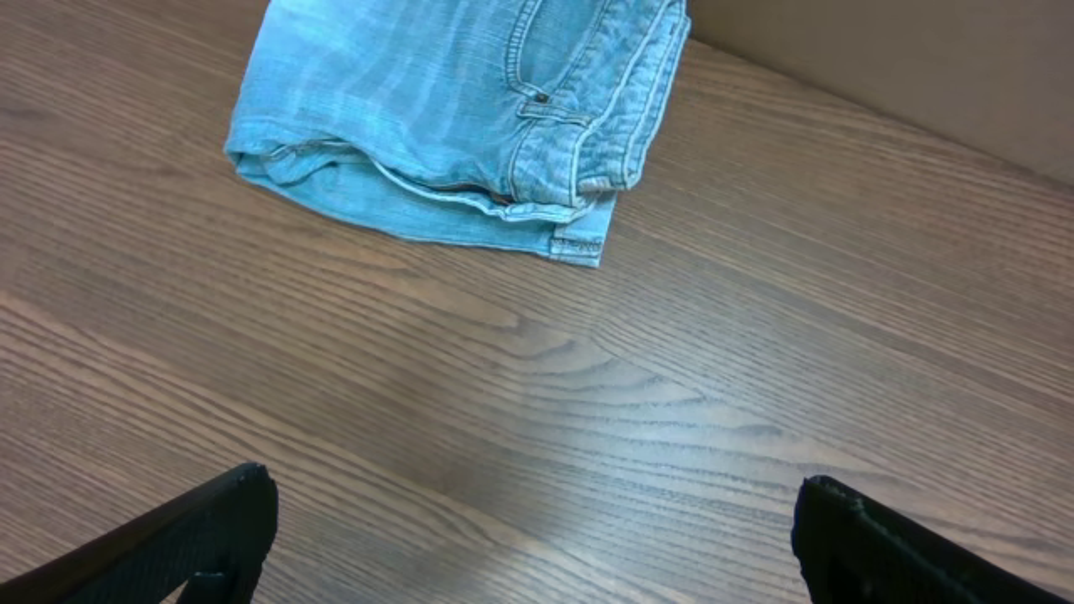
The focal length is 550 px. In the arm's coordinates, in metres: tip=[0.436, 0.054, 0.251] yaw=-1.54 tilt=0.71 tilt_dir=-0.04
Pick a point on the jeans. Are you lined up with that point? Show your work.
Jeans: at (445, 118)
Where the gripper would land if lowered vertically: (511, 457)
Error right in the image: about -0.046 m
Error up in the image: about 0.204 m
Image right, in the arm's axes = (cos(yaw), sin(yaw)) = (cos(-1.54), sin(-1.54)) = (0.031, -1.000)
Image up, in the arm's axes = (-sin(yaw), cos(yaw)) = (1.000, 0.031)
Move = error right * image right + error up * image up = -0.046 * (0.031, -1.000) + 0.204 * (1.000, 0.031) = (0.203, 0.052) m
Goal = tip + move = (0.436, 0.054) + (0.203, 0.052) = (0.639, 0.106) m
Distance to move = sqrt(0.203^2 + 0.052^2) = 0.210 m
Lined up (within 0.02 m)? 0.210 >= 0.02, so no
